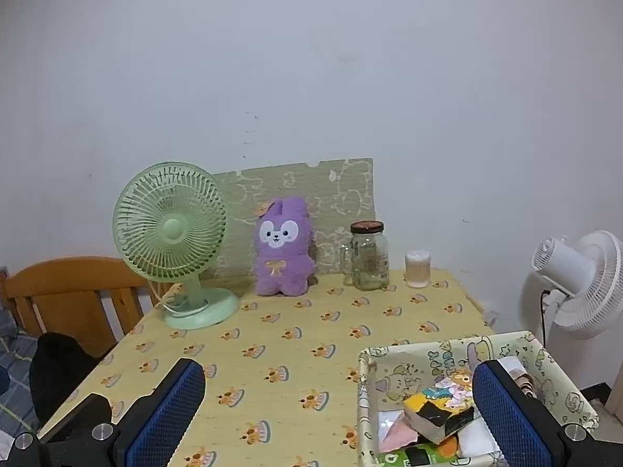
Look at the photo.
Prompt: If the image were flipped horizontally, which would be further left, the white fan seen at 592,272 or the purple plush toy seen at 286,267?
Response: The white fan

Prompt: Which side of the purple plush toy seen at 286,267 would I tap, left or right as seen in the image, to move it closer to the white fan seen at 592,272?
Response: Left

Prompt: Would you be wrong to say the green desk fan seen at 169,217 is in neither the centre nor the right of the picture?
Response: No

